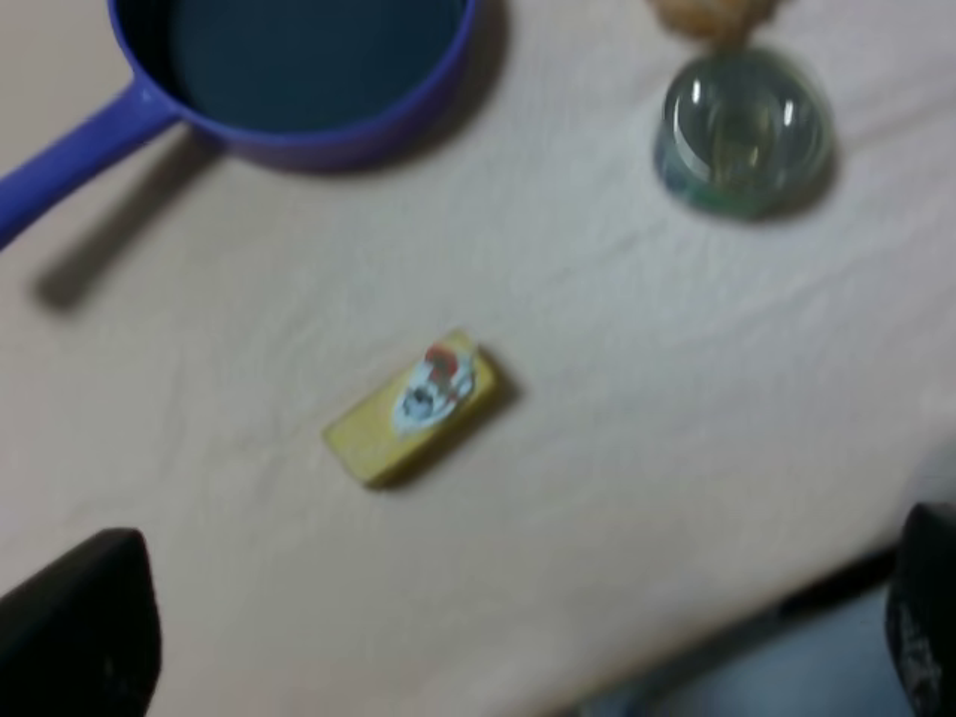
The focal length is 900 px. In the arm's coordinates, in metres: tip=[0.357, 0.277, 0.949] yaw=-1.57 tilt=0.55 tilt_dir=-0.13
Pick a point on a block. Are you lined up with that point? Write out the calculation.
Block: pixel (418, 408)
Spot straight below the gripper: (447, 526)
Gap right in the image ~ -0.012 m
Gap up in the image ~ 0.042 m
Image right, in the arm's axes = (cos(yaw), sin(yaw)) = (cos(-1.57), sin(-1.57)) = (0.001, -1.000)
Image up, in the arm's axes = (-sin(yaw), cos(yaw)) = (1.000, 0.001)
Move = gap right * image right + gap up * image up = -0.012 * (0.001, -1.000) + 0.042 * (1.000, 0.001) = (0.042, 0.012) m
New position = tip + move = (0.357, 0.277) + (0.042, 0.012) = (0.399, 0.289) m
Distance to move = sqrt(0.042**2 + 0.012**2) = 0.044 m
Lined up (within 0.02 m)? 0.044 >= 0.02, so no
